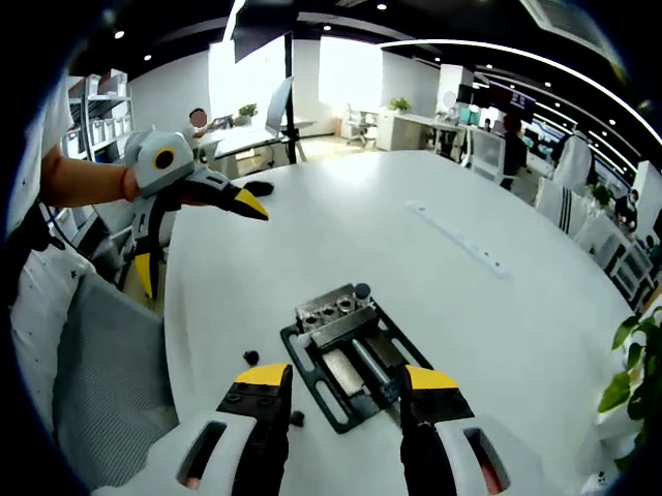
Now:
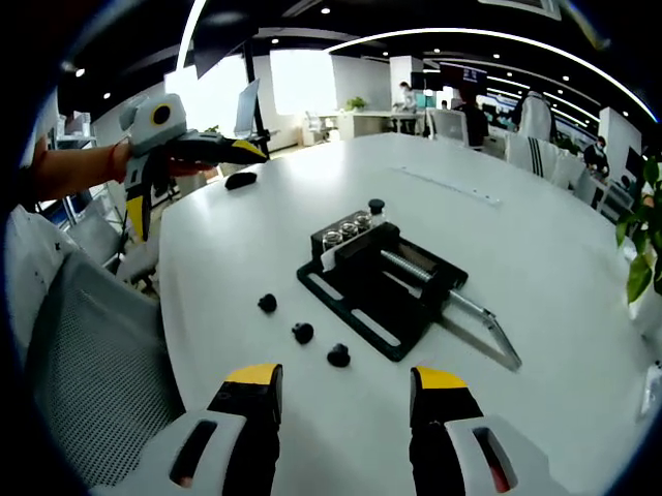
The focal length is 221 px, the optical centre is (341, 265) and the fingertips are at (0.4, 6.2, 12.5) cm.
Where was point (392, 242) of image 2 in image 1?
[367, 330]
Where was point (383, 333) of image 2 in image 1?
[336, 409]
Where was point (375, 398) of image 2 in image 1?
[320, 459]
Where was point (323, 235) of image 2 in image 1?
[304, 312]
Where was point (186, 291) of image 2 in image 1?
[187, 319]
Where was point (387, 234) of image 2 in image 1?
[364, 322]
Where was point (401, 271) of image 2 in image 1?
[364, 366]
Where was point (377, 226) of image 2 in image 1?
[357, 312]
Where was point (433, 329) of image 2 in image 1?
[380, 415]
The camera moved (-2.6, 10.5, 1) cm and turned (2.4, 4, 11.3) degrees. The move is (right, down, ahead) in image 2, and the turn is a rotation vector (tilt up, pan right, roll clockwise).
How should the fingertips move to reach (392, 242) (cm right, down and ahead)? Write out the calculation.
In image 1: (367, 330)
Lens distortion: small
With the camera's turn undone = (367, 330) rotated by (-2.4, -4, -11.3) degrees = (365, 335)
Parallax in y = 335 - 242 = 93 px
Pixels from centre = 335 - 265 = 70 px
Depth = (focal length × move down - pixels from centre × move ahead) / parallax = (221 × 10.5 - 70 × 1) / 93 = (2320.5 - 70) / 93 = 2250.5 / 93 = 24.2 cm
Right of the camera = (x - centre x) × depth / focal length = (392 - 341) × 24.2 / 221 = 5.6 cm
Down from the camera = (y - centre y) × depth / focal length = (242 - 265) × 24.2 / 221 = -2.5 cm
Offset = (right, down, depth) - fingertips = (5.6, -2.5, 24.2) - (0.4, 6.2, 12.5) = (5.2, -8.7, 11.7) cm
Would closing now pinch that exact spot? no
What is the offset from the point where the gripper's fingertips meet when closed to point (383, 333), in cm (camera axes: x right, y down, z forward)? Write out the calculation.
In image 1: (336, 409)
Lens distortion: too large to triangulate
Depth by eye ≈ 18.8 cm
Right of the camera ≈ 3.7 cm
Down from the camera ≈ 6.1 cm
Offset = (right, down, depth) - fingertips = (3.7, 6.1, 18.8) - (0.4, 6.2, 12.5) = (3.3, -0.1, 6.3) cm
Would closing now pinch that exact spot? no
